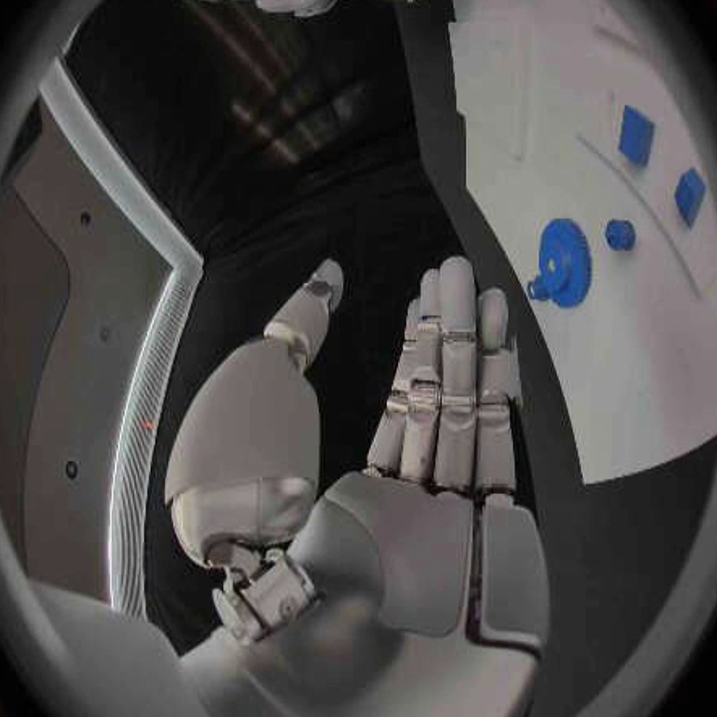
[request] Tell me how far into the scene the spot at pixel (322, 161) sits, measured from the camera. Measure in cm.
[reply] It's roughly 105.4cm from the lens.
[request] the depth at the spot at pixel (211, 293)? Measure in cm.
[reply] Depth: 129.2cm.
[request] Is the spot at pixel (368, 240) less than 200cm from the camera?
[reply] Yes
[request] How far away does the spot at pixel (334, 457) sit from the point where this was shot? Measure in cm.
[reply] Depth: 72.0cm.
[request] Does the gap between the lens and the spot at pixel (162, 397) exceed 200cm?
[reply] No
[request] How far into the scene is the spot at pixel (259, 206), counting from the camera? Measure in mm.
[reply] Somewhere near 1223mm.
